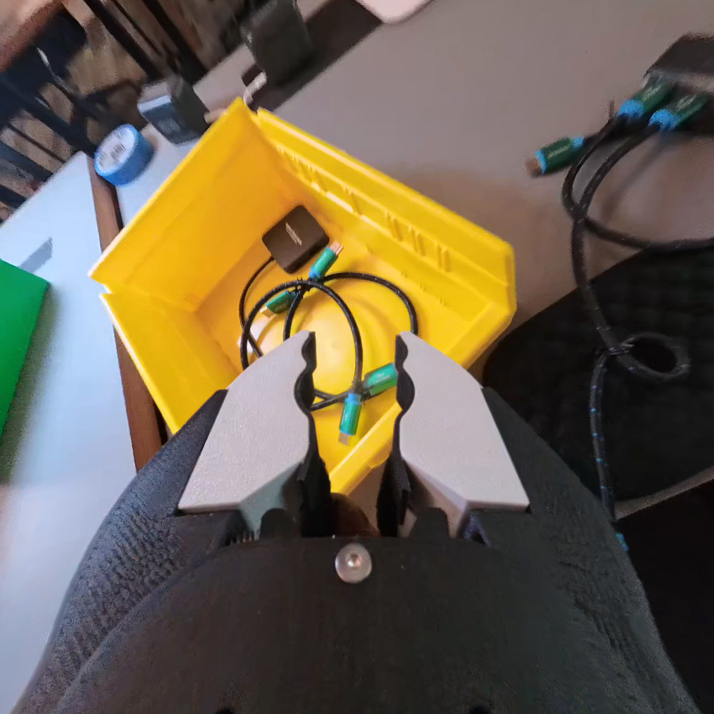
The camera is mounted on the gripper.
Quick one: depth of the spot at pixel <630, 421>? 182 mm
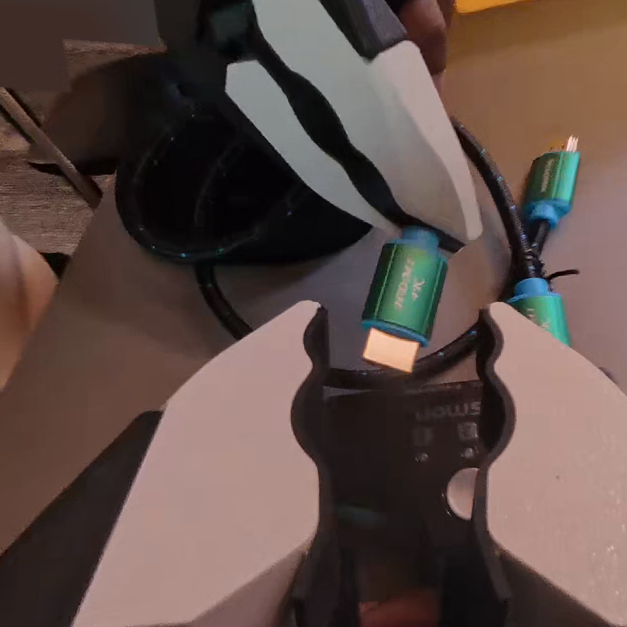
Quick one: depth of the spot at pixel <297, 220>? 226 mm
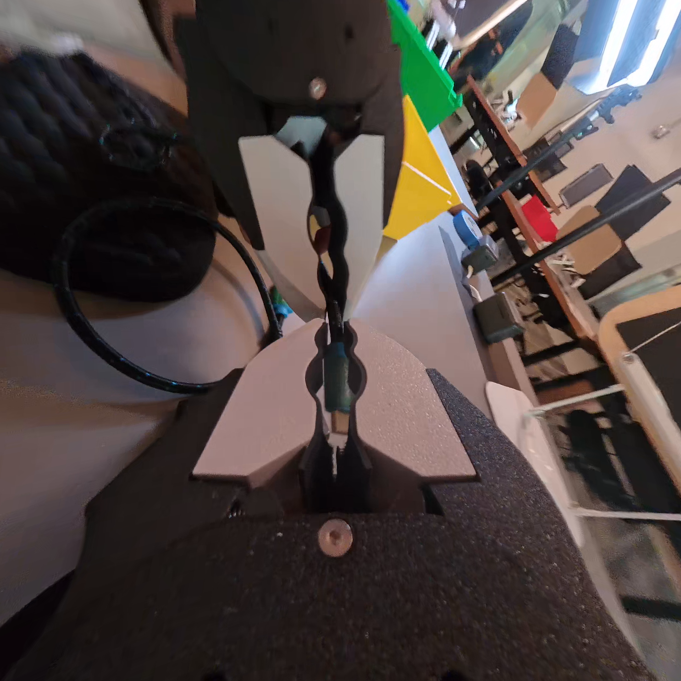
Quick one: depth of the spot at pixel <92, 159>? 174 mm
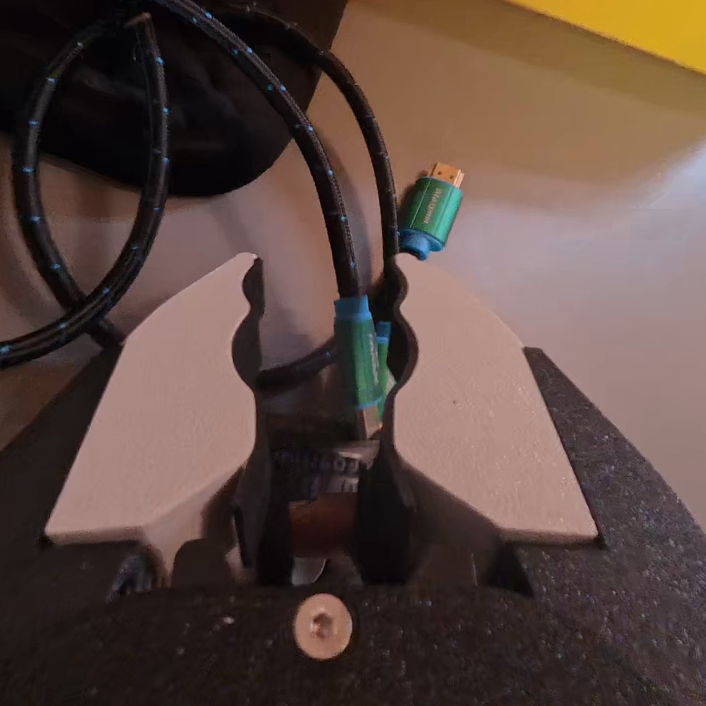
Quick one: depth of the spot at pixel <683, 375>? 241 mm
